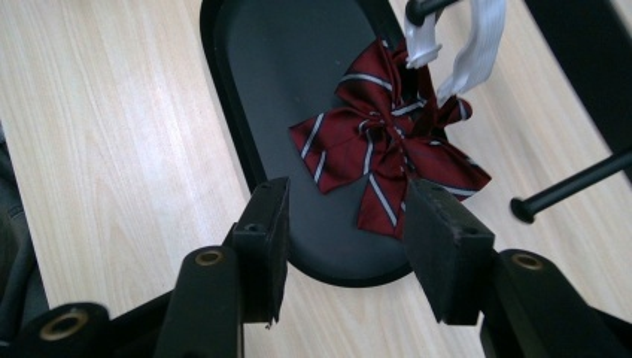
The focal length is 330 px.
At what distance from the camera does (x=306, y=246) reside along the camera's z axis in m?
0.267

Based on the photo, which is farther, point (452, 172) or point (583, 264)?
point (583, 264)

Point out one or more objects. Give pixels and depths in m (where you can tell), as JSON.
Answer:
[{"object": "black oval tray", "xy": [246, 90], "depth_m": 0.284}, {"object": "bow tie", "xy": [388, 158]}]

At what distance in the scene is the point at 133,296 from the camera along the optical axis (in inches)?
10.50

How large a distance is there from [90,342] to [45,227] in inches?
11.81

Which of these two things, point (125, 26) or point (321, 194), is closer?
point (321, 194)

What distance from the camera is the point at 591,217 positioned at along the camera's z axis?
10.46 inches

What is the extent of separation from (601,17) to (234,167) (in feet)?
0.798

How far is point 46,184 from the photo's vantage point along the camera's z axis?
0.920 feet

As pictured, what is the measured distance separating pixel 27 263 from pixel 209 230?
247 millimetres

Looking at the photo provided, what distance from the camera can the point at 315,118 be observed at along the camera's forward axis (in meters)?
0.273

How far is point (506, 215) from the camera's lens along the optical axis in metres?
0.268

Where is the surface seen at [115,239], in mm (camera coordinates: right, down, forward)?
(-170, 51, 273)

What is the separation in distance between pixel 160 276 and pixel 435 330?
0.753 ft

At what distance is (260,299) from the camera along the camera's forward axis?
0.074m

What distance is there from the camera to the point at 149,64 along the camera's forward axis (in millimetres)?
292

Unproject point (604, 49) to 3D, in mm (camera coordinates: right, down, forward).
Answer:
(82, -36, 91)

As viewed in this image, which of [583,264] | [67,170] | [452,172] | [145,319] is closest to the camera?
[145,319]
